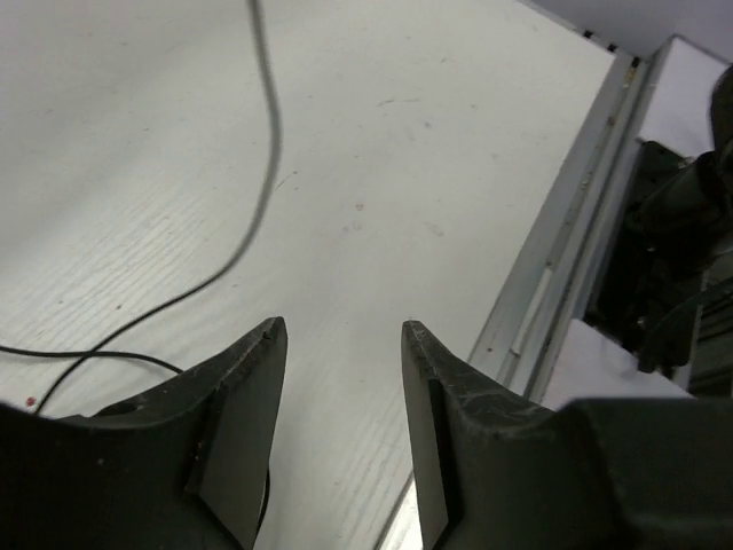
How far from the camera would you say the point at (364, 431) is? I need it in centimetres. 23.1 cm
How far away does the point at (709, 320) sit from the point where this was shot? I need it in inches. 12.6 in
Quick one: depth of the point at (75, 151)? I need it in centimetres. 26.8 cm
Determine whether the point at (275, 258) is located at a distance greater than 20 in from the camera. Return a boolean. false
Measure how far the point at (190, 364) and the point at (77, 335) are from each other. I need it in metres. 0.057 m
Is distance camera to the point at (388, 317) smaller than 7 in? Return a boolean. false
